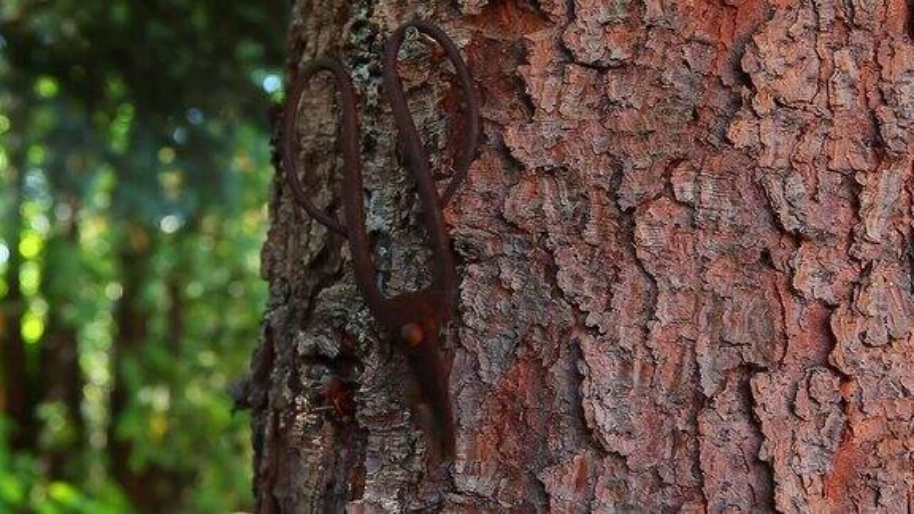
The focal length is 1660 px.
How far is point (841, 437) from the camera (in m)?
0.735
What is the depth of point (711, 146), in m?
0.745
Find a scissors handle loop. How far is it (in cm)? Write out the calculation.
Pixel: (405, 111)
Edge pixels: (407, 23), (459, 186)
Size in pixels = sqrt((459 - 407)**2 + (186 - 23)**2) = 171 px
Real size ~ 7.9 cm
Depth = focal length * real size / size in pixels = 1660 * 7.9 / 171 = 76.7 cm
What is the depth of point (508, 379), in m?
0.754
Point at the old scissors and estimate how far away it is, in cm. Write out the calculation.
Pixel: (441, 294)
Edge pixels: (394, 30), (445, 456)
Size in pixels = sqrt((445 - 394)**2 + (456 - 30)**2) = 429 px
Real size ~ 19.4 cm
Depth = focal length * real size / size in pixels = 1660 * 19.4 / 429 = 75.1 cm
